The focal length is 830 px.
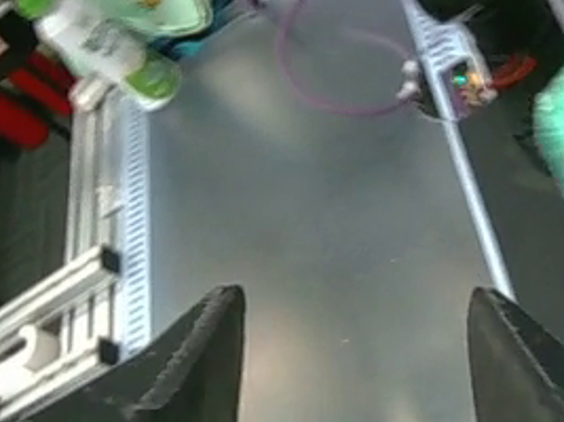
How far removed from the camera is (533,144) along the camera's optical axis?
0.61 m

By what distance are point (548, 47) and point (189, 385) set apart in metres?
0.61

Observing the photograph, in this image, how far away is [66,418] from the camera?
0.09 m

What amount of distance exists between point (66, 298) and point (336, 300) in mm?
351

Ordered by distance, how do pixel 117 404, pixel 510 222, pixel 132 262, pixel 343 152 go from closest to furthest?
pixel 117 404 < pixel 510 222 < pixel 343 152 < pixel 132 262

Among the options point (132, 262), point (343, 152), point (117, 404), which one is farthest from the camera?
point (132, 262)

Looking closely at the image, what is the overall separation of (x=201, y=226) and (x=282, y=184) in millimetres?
100

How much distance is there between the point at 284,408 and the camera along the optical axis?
2.163 ft

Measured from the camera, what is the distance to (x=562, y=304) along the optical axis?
21.25 inches

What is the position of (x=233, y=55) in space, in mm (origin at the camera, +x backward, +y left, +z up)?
(-924, 52, 173)

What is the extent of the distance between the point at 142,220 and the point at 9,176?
6.289ft

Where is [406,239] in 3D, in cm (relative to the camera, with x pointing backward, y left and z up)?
(-65.3, -10.0, -2.2)

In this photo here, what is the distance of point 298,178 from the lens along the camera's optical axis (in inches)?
30.20

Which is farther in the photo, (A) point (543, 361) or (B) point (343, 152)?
(B) point (343, 152)

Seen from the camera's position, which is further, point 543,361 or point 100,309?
point 100,309

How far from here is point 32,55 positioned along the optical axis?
5.652 feet

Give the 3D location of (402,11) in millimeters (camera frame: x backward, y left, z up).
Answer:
(-778, -115, 191)

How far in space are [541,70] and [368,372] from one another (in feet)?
0.89

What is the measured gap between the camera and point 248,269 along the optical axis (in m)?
0.76

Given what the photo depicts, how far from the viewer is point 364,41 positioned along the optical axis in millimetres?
794

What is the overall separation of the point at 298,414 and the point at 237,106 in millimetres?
358

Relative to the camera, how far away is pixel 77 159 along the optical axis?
103.3 cm
